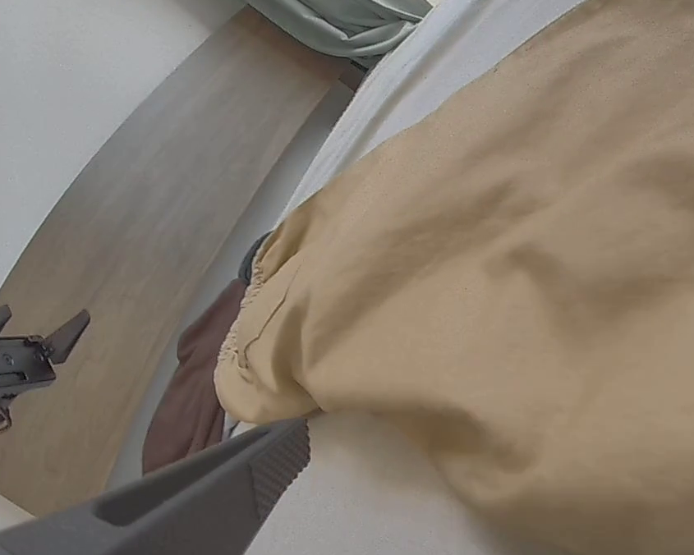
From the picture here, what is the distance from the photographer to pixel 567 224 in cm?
9.4

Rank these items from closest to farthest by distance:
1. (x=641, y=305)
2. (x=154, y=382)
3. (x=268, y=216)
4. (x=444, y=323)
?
1. (x=641, y=305)
2. (x=444, y=323)
3. (x=154, y=382)
4. (x=268, y=216)

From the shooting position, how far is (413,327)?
137 millimetres

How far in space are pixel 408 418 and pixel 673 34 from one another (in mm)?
159

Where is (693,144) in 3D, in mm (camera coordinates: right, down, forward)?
(75, -28, 69)

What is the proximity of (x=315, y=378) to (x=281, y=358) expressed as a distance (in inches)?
1.95

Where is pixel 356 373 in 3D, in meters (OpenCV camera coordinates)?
(0.003, 0.032, 0.148)

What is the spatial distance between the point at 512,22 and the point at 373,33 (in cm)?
100.1

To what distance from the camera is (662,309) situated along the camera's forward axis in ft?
0.218

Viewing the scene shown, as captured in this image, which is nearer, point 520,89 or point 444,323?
point 444,323

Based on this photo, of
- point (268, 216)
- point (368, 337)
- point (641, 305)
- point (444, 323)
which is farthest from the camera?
point (268, 216)

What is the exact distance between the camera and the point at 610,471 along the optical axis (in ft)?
0.192

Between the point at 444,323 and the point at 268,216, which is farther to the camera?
the point at 268,216

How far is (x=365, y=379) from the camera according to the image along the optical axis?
0.467ft

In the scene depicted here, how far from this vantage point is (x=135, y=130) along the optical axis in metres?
1.075

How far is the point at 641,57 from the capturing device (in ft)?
0.362

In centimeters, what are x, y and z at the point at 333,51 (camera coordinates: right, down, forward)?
(-7.7, -67.8, 122.6)

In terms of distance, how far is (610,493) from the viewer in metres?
0.058

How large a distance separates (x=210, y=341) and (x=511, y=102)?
52.8 centimetres

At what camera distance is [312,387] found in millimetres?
172

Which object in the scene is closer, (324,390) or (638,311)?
(638,311)

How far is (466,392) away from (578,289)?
0.120 ft

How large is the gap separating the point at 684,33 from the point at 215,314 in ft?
2.043
